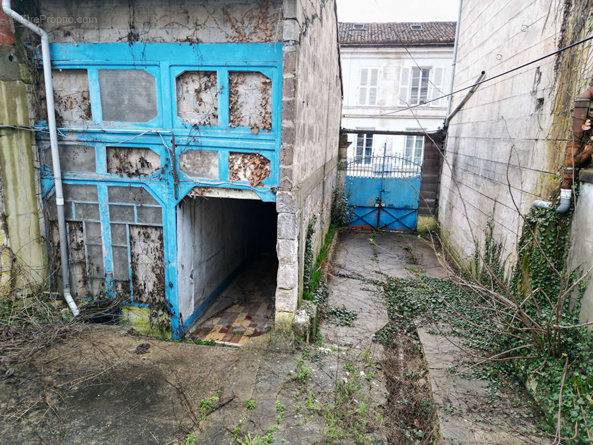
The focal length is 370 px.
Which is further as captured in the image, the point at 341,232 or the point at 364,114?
the point at 364,114

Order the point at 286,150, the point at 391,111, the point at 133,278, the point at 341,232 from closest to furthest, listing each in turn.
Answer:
the point at 286,150 → the point at 133,278 → the point at 341,232 → the point at 391,111

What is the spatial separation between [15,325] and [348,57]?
68.1 ft

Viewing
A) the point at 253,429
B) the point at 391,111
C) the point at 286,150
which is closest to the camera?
the point at 253,429

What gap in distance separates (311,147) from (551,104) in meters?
3.91

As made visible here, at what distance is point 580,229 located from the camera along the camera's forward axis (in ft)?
15.3

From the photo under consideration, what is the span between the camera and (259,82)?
5422mm

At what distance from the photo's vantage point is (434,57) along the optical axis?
2081cm

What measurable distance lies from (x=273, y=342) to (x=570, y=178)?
15.5 ft

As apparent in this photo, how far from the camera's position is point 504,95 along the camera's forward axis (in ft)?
24.4

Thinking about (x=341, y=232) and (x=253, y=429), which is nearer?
(x=253, y=429)

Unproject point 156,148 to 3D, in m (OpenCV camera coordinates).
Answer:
(-2.18, -1.16, 5.78)

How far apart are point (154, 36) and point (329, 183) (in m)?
7.14

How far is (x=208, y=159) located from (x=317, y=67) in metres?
3.06

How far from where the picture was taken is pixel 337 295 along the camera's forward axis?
26.4 feet

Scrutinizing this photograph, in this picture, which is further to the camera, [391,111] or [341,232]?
[391,111]

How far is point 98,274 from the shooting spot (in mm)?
6434

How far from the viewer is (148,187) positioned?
595 cm

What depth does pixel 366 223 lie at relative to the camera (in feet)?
45.9

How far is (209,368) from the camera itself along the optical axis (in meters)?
5.02

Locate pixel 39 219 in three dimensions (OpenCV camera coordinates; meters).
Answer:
(-4.28, -0.04, 6.15)

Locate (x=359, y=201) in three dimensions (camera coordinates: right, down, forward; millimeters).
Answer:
(2364, -802, 13859)

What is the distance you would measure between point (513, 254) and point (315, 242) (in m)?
4.00
